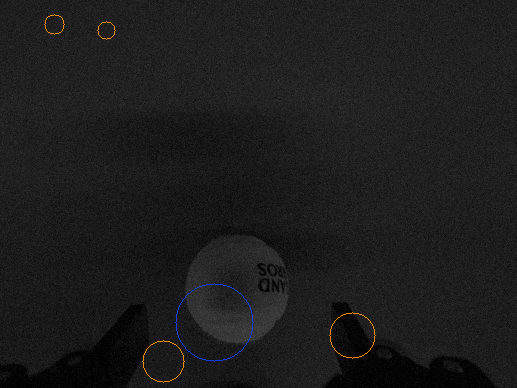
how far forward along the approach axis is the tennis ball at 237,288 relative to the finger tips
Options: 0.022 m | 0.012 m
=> 0.022 m
